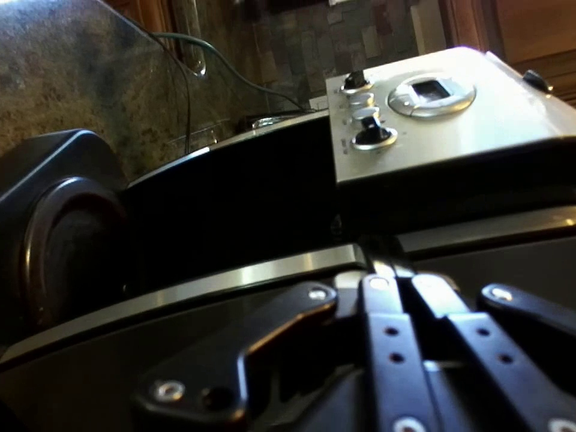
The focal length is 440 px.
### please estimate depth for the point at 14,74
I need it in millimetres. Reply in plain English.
328 millimeters or so.

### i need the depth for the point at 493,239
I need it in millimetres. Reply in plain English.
The camera is 148 millimeters from the point at 493,239.

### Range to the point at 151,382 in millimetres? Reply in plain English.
Approximately 88 millimeters.

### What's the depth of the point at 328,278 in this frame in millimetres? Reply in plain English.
Approximately 151 millimeters.

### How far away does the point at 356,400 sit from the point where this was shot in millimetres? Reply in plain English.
Estimated at 85 millimeters.

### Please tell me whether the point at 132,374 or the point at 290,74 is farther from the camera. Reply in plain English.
I think the point at 290,74.

